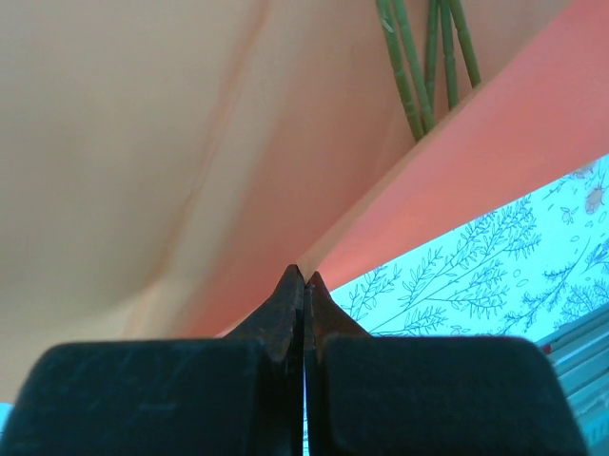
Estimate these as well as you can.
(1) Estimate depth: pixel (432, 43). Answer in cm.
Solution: 18.9 cm
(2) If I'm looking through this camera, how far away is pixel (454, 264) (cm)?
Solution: 23.5 cm
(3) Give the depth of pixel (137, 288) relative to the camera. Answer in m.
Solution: 0.166 m
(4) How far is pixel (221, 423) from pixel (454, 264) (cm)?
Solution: 23.0 cm
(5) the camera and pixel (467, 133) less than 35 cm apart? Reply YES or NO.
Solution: YES
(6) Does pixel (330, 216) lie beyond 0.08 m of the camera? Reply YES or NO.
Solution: YES
